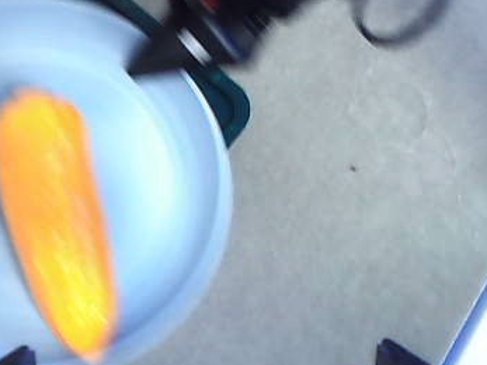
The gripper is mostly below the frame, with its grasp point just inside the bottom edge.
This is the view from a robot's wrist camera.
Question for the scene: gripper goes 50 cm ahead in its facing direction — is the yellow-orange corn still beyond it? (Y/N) N
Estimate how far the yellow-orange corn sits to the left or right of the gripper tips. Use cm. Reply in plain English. Roughly 9 cm left for the yellow-orange corn.
